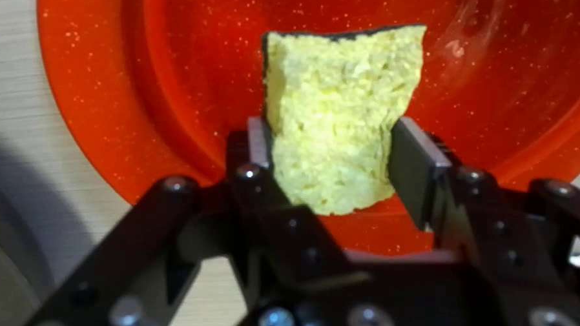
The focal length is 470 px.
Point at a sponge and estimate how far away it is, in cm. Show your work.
Position in the image: (340, 77)
Opposite edges: (343, 34), (350, 211)
Apparent span = sqrt((350 - 343)^2 + (211 - 34)^2) = 177 px
Physical span ≈ 6.0 cm
Depth = focal length * physical span / apparent span = 470 * 6.0 / 177 = 15.9 cm
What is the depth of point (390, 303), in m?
0.086
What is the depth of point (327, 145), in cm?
15.6
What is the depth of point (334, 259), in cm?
8.9
